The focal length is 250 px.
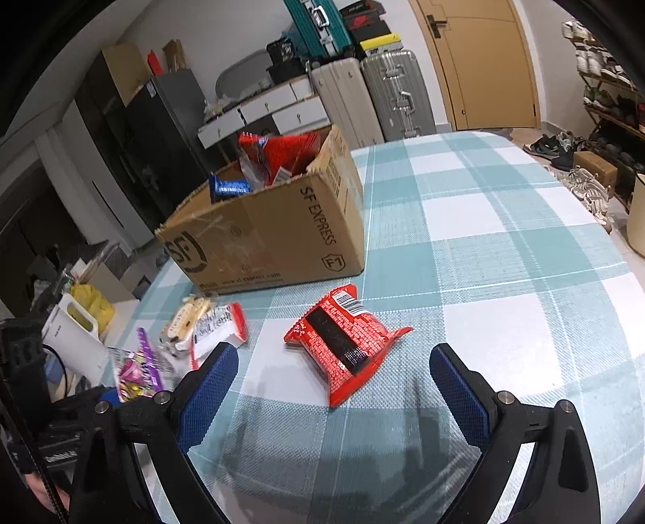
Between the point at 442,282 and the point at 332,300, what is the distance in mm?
89

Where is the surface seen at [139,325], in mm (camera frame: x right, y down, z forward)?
(-337, 82, 325)

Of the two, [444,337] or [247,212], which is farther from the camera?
[247,212]

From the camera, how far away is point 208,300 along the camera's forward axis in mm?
258

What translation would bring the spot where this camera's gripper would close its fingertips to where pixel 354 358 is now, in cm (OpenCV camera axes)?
(1.1, 1.1, 1.1)

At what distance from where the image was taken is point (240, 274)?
243mm

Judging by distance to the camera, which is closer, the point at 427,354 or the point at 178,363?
the point at 427,354

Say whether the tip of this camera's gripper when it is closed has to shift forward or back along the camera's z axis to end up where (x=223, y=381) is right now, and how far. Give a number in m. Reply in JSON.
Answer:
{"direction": "back", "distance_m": 0.035}

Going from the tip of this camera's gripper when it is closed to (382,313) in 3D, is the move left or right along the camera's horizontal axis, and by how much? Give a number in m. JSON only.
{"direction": "right", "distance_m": 0.036}

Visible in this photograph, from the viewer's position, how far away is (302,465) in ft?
0.40

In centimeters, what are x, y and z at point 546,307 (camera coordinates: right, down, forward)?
(15.7, 2.1, 13.2)

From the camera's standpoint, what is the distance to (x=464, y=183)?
0.27 metres

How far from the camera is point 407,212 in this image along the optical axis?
0.882 feet

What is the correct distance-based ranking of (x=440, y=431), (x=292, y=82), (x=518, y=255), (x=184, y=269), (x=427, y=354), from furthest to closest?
(x=292, y=82) > (x=184, y=269) > (x=518, y=255) > (x=427, y=354) > (x=440, y=431)

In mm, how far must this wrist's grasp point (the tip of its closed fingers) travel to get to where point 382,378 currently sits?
47

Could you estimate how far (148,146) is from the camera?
5.612ft

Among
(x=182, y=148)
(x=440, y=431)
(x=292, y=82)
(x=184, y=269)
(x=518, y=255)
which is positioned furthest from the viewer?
(x=182, y=148)

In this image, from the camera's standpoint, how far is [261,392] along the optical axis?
0.563 feet

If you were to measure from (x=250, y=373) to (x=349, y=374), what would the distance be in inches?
3.76

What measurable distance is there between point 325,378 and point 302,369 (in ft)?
0.07

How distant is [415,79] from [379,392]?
1.90 m

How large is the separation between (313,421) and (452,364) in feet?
0.33

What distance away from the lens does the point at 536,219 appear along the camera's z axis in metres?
0.19

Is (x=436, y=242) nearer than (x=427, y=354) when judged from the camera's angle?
No

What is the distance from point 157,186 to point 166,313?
2.71 m

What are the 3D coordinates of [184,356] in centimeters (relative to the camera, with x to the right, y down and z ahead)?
(-16.1, 8.4, 22.2)

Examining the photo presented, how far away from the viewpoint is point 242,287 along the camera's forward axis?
25.9cm
